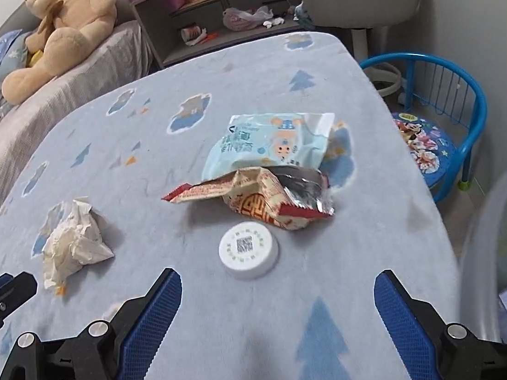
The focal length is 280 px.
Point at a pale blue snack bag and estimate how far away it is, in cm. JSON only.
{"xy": [256, 139], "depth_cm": 22.2}
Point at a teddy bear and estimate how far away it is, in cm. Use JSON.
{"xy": [72, 2], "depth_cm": 86.0}
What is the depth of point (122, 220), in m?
0.24
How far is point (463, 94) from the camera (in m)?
0.53
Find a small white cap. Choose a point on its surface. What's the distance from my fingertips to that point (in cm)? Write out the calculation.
Where the fingertips would meet: at (280, 275), depth ≈ 12.9 cm
Small white cap: at (248, 247), depth ≈ 18.0 cm
Ahead = object depth − fingertip depth = 18.0 − 12.9 = 5.1 cm
Right of the fingertips ≈ -2.0 cm
Down from the fingertips ≈ -0.4 cm
Distance = √(ahead² + right² + down²) = √(5.1² + (-2.0)² + (-0.4)²) = 5.5 cm
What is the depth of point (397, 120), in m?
0.64
